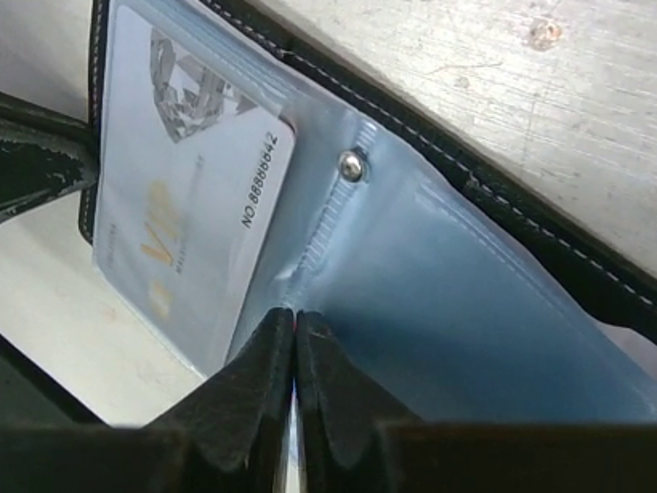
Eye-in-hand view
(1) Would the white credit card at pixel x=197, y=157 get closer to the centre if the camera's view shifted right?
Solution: no
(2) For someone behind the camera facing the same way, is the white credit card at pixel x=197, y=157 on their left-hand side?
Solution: yes
